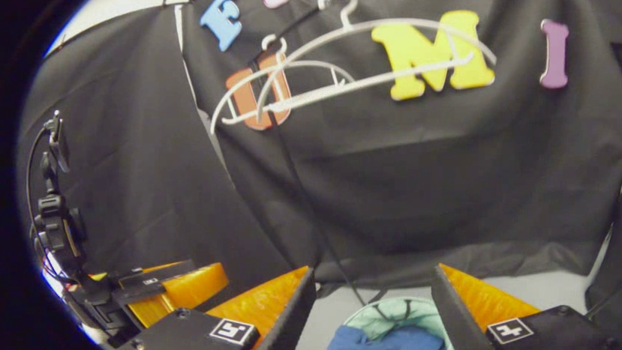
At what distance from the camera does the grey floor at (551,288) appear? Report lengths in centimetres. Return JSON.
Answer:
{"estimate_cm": 50.2}
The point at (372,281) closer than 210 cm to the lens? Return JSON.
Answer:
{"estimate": true}
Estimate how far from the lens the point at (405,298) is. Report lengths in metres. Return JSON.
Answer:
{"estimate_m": 0.598}
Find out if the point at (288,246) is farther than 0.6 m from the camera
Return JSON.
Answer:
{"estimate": true}
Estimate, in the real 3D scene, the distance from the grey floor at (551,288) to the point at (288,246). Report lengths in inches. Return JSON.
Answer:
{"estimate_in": 48.3}
